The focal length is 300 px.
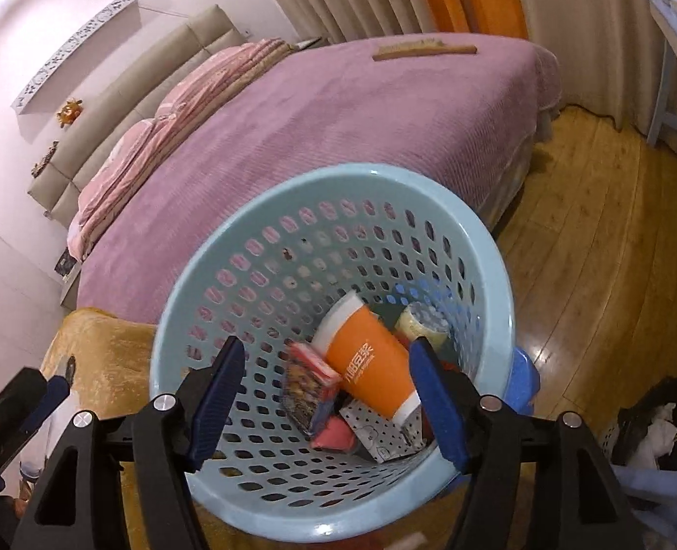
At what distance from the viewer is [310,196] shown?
264 mm

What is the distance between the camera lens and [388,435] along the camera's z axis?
0.272 meters

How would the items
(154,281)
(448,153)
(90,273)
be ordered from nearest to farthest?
(448,153) → (154,281) → (90,273)

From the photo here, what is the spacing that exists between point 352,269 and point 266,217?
0.116 metres

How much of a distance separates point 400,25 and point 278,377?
1.903m

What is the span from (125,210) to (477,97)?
153.9 centimetres

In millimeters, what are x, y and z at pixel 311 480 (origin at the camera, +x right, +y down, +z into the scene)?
(-19, 157, 192)

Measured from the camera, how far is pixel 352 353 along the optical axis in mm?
275

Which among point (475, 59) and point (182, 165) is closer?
point (475, 59)

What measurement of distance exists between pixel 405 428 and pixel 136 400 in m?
0.246

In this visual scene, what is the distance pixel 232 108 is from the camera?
47.39 inches

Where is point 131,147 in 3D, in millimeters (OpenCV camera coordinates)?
(-1115, -688, 1249)

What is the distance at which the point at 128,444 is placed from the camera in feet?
0.193

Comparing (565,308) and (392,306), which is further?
(565,308)

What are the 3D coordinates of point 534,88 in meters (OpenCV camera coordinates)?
(0.593, -0.552, 0.633)

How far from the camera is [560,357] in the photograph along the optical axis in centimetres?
62.7

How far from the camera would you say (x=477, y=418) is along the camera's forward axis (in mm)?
71

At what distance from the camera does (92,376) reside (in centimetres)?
21.9

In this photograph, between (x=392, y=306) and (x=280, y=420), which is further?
(x=392, y=306)

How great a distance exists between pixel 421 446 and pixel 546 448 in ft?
0.737

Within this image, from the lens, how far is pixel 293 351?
28.9 centimetres

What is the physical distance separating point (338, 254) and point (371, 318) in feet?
0.266

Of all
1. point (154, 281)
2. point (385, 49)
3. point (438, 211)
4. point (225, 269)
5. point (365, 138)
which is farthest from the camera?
point (385, 49)
